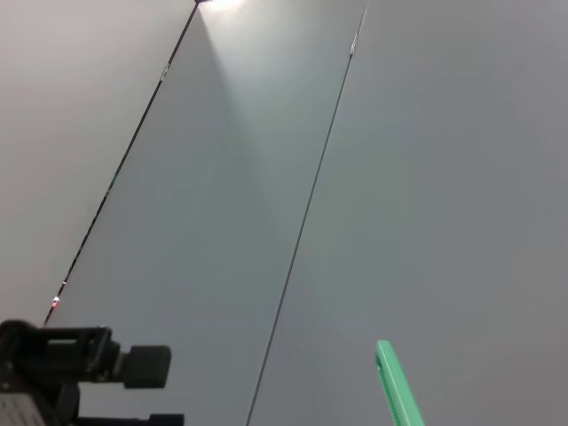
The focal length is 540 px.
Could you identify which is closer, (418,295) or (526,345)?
(526,345)

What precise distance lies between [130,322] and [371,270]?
14.16 inches

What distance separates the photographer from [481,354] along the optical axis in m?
0.530

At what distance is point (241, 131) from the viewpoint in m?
0.875

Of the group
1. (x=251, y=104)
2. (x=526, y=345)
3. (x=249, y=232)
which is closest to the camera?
(x=526, y=345)

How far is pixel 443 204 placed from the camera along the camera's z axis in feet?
2.083

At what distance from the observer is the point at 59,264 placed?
87.1cm

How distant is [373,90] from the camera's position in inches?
30.97

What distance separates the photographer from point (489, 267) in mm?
571

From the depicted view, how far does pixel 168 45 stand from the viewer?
1086 millimetres

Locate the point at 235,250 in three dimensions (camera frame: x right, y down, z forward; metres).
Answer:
(-0.076, 0.051, 0.746)

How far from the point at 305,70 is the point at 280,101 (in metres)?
0.069

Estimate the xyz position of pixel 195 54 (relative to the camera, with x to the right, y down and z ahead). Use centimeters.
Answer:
(-18.6, -31.4, 106.2)

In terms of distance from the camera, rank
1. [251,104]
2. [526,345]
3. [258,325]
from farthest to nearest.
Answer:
[251,104], [258,325], [526,345]

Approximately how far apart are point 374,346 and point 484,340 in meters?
0.112

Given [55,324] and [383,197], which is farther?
[55,324]

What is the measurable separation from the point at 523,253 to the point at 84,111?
0.727 metres

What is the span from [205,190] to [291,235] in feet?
0.639

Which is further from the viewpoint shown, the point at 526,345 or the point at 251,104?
the point at 251,104

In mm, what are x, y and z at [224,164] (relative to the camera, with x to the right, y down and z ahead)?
(-103, -79, 851)

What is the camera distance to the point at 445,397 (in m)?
0.525

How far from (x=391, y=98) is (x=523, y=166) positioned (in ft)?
0.722

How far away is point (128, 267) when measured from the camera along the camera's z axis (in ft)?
2.716
